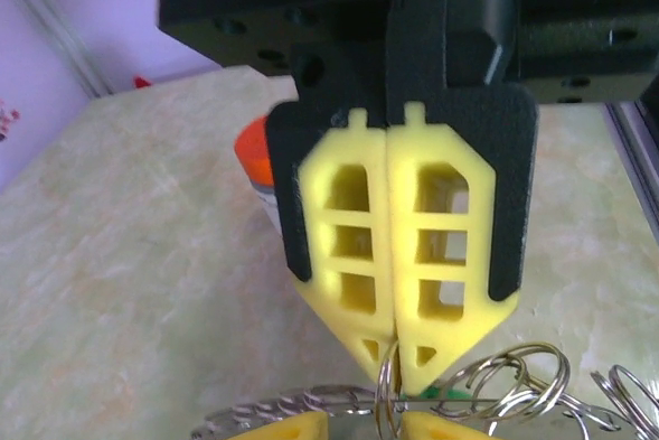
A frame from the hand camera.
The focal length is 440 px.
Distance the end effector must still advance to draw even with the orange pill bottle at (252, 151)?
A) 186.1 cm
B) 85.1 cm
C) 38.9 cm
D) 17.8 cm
D
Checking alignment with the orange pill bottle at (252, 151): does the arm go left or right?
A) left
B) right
A
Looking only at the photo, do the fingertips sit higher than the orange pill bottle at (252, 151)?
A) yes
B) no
B
